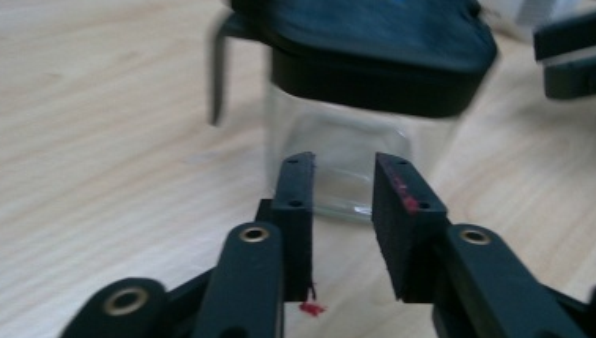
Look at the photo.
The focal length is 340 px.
1. What's the depth of the jar located at (355, 45) in this frame? I need it in inches. Number only.
4.0
2. Does the spot at pixel (522, 135) lie farther from the camera than the spot at pixel (298, 280)? True or false?
True
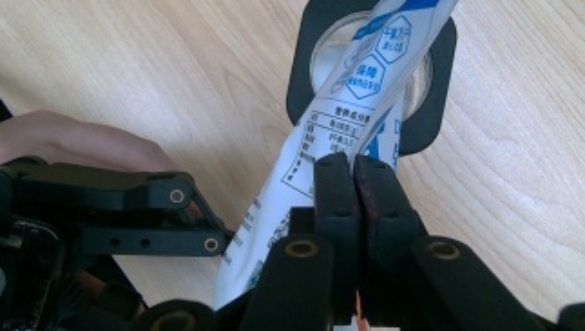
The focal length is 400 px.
3. What's the depth of the pouch located at (359, 93) in this frame? I need it in inches. Number only.
4.8
4. Does the spot at pixel (531, 129) lie farther from the camera than the spot at pixel (520, 328)? True or false?
True
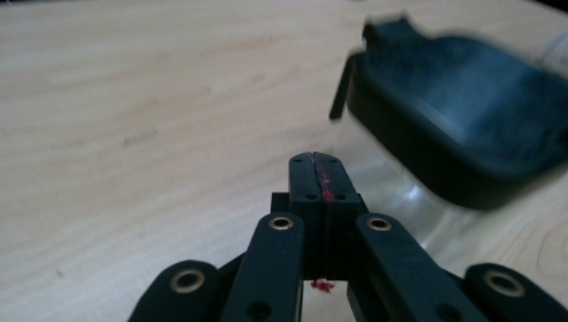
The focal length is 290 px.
5. What's the depth of the spot at pixel (311, 108) in this frame? I need it in inches. Number only.
9.1
6. Does the spot at pixel (64, 57) lie farther from the camera than the spot at pixel (220, 15)? True or false?
False
